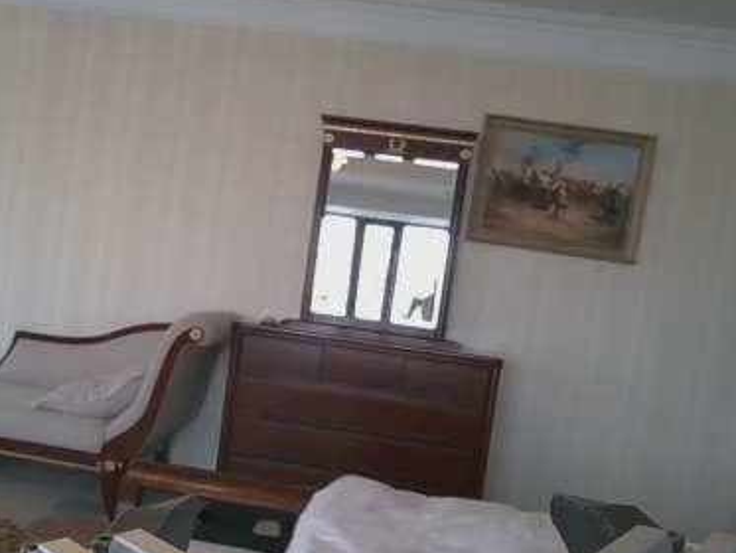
The framed painting at column 559, row 188 appears at a camera distance of 3.6 meters.
A string stretched from the point at column 198, row 484 to the dark wooden dresser at column 356, row 411 would measure 1.4 meters.
The framed painting at column 559, row 188 and the point at column 314, row 206 are 1.1 meters apart.
The extra depth of the point at column 210, row 342 over the point at column 198, row 484 is 1.3 meters.
Taking depth into account, the point at column 210, row 342 and the point at column 245, row 328 are 0.2 meters apart.
From the lens, the dark wooden dresser at column 356, row 411 is about 3.2 meters away.
